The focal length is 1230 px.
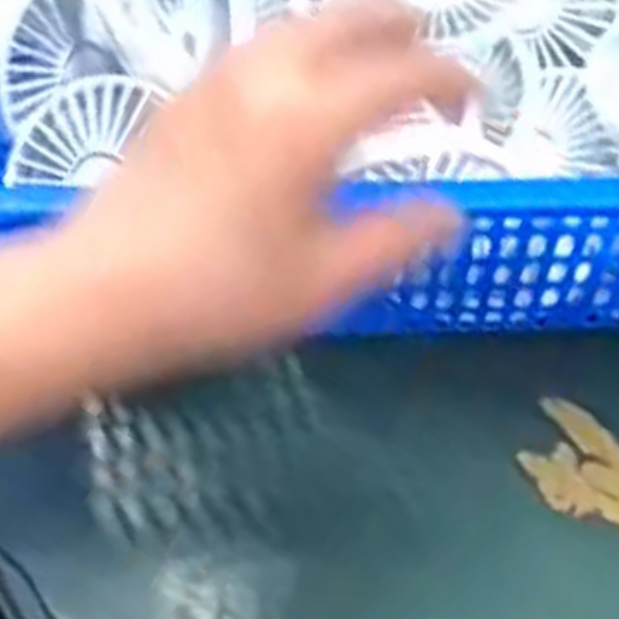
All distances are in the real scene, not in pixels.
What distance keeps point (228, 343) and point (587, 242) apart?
0.604 feet

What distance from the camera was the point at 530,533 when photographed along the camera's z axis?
45.7 cm

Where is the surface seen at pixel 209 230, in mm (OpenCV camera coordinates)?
(-25, -20, 317)

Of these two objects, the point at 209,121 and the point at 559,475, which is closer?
the point at 209,121

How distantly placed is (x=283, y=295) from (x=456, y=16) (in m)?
0.242

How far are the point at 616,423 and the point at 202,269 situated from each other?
0.230m

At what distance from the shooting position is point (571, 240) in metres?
0.457

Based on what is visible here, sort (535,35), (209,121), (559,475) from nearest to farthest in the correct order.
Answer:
(209,121) < (559,475) < (535,35)

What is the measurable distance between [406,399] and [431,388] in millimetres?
12

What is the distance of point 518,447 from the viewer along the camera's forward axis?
48.2 centimetres

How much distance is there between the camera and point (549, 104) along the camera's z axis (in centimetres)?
50.8

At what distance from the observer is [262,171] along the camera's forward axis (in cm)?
32.2

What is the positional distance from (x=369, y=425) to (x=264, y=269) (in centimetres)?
18.7

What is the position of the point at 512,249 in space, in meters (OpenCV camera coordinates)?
(0.077, -0.023, 0.462)

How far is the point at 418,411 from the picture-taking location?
0.500 metres

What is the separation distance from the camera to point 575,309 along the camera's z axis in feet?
1.637

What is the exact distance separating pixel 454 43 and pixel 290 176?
21.9 centimetres

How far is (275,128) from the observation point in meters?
0.327

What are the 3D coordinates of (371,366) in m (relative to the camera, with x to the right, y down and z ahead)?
(0.026, 0.024, 0.518)

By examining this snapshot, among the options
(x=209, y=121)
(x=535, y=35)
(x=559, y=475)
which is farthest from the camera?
(x=535, y=35)

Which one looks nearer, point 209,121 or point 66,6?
point 209,121

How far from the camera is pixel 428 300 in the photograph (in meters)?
0.491

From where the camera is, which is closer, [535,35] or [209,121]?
[209,121]
